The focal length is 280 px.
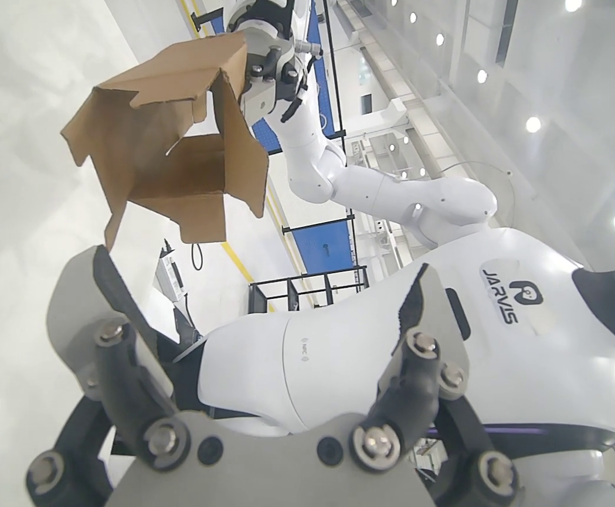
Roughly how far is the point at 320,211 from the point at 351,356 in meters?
3.967

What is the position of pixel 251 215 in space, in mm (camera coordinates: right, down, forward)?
(-619, -419, 3051)

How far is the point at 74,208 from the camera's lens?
318 mm

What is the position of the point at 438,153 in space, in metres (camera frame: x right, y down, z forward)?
(2.342, -1.800, 5.251)

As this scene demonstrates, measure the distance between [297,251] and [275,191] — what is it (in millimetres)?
1133

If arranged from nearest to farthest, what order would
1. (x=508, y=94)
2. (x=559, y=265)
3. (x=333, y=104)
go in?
1. (x=559, y=265)
2. (x=333, y=104)
3. (x=508, y=94)

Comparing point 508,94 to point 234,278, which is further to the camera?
point 508,94

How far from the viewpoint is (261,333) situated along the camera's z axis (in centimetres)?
51.1

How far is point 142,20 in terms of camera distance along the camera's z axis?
1533mm

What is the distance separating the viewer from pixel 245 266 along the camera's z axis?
2.647 m

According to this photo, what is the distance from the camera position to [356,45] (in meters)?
5.478

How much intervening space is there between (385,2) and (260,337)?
7541 mm

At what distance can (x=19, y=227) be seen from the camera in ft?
0.804

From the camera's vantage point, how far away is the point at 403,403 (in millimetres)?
66

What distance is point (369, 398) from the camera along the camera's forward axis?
0.399 m

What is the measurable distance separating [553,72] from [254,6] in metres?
4.602

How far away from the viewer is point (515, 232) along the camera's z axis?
0.433 metres

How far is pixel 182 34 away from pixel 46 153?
252.3cm

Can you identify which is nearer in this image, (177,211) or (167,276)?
(177,211)

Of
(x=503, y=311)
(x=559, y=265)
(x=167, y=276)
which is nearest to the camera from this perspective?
(x=503, y=311)

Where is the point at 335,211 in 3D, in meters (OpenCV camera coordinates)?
(0.420, -0.629, 4.333)

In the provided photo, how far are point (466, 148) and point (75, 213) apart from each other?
228.31 inches

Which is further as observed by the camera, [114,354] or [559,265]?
[559,265]
